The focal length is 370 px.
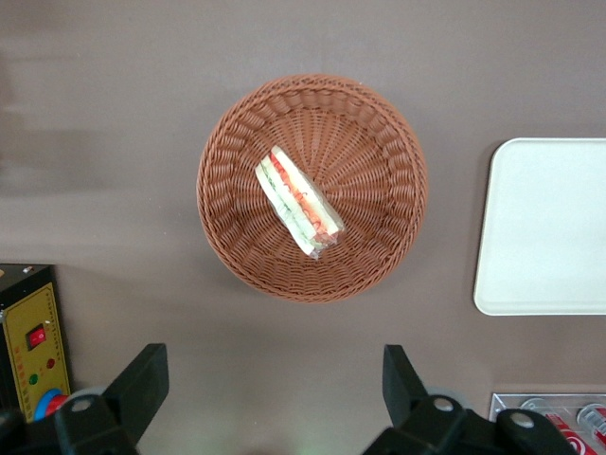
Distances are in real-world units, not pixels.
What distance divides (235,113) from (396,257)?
27.4 cm

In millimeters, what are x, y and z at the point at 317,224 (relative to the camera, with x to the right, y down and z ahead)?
(13, -9, 411)

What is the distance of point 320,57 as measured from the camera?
0.475m

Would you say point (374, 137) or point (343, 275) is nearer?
point (374, 137)

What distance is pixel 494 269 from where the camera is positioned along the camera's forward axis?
1.811 feet

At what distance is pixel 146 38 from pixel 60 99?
0.143 meters

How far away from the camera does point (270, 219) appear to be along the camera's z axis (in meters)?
0.519

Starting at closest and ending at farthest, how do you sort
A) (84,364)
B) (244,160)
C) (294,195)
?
(294,195) → (244,160) → (84,364)

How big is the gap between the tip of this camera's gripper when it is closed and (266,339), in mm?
438

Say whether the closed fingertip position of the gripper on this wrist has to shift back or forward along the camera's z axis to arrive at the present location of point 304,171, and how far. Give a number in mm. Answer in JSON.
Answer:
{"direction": "forward", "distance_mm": 330}

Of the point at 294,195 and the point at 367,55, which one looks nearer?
the point at 294,195

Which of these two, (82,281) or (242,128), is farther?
(82,281)

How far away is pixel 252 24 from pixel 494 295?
1.702 feet

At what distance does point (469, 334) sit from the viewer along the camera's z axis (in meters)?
0.583

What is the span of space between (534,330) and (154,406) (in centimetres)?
62.2

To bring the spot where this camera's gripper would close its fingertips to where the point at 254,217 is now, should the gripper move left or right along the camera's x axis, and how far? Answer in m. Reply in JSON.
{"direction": "left", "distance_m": 0.060}

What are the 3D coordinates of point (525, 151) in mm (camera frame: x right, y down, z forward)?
(304, -113, 506)

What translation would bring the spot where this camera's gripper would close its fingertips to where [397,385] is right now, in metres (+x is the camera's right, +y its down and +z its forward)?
(0.043, -0.001, -0.040)

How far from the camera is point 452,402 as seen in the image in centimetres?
10.4

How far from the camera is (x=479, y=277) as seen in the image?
55.3 cm

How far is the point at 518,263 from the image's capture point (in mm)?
550

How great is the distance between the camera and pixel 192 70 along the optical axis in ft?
1.568

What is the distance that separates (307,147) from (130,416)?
41.0cm

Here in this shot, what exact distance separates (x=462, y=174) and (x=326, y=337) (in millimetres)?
319

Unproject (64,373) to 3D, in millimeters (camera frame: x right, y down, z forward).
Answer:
(-374, 218, 567)

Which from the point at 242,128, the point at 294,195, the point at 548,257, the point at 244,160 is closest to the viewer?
the point at 294,195

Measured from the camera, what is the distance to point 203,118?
0.494 meters
